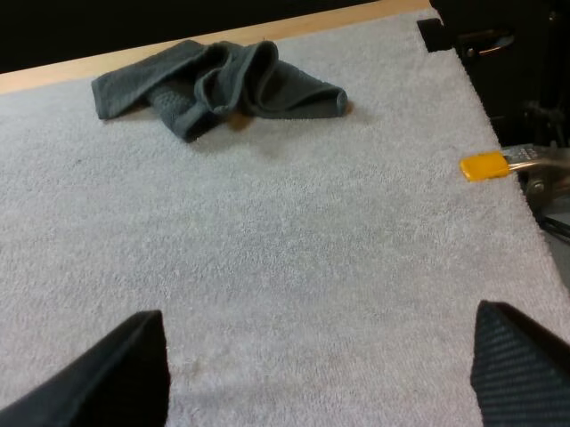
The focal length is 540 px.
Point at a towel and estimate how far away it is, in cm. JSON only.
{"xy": [194, 84], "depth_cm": 57.5}
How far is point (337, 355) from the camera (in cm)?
36.2
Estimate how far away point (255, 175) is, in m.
0.497
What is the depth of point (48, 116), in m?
0.626
